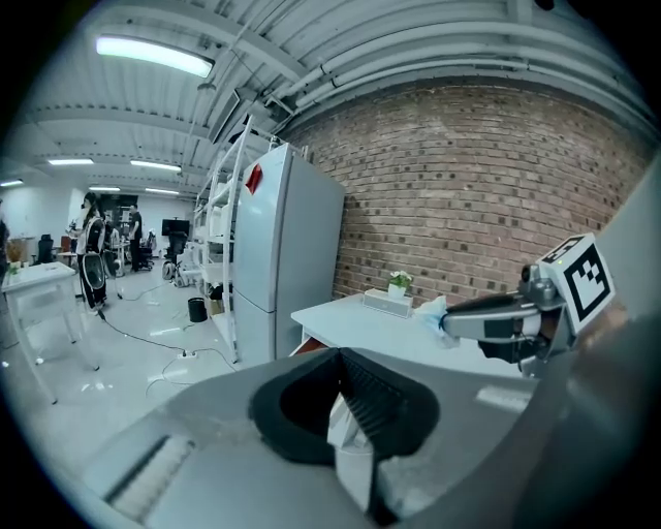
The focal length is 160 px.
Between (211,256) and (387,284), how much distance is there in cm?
193.3

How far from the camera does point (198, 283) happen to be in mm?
1679

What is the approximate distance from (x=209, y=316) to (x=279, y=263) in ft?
5.43

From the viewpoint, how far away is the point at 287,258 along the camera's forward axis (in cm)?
76.1

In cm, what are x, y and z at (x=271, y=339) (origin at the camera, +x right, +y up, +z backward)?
(-34.1, -37.9, -75.0)

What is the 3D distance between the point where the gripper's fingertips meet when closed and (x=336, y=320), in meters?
0.54

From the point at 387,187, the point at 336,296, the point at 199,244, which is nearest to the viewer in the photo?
the point at 387,187

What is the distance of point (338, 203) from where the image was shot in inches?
39.67

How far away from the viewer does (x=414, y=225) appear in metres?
0.84

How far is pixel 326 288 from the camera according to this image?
3.559 ft

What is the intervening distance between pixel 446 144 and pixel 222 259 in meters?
2.34

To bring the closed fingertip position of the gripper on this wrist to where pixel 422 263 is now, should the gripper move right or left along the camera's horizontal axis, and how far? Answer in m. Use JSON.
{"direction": "right", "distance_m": 0.496}

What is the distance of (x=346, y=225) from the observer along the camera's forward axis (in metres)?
1.12

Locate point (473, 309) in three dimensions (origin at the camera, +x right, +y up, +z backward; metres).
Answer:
(0.152, -0.045, -0.135)

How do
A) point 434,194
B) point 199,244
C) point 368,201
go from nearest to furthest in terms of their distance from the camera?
1. point 434,194
2. point 368,201
3. point 199,244

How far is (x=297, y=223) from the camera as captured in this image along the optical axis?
2.536 ft

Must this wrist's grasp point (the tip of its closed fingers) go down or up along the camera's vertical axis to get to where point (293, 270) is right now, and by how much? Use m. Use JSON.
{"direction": "up", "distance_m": 0.043}

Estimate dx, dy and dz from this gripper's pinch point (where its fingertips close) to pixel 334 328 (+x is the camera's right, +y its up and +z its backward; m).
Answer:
(-0.012, -0.174, -0.457)

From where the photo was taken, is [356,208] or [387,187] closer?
[387,187]

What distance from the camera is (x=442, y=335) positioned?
0.501ft

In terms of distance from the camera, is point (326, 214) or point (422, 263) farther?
point (326, 214)

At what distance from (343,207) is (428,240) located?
0.65 meters

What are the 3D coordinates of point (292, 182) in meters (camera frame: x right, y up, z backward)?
(-0.208, 0.422, -0.691)

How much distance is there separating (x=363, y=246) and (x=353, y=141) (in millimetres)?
877

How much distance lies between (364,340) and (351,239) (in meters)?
0.75

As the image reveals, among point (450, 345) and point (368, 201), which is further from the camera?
point (368, 201)

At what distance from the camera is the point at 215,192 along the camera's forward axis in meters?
1.31
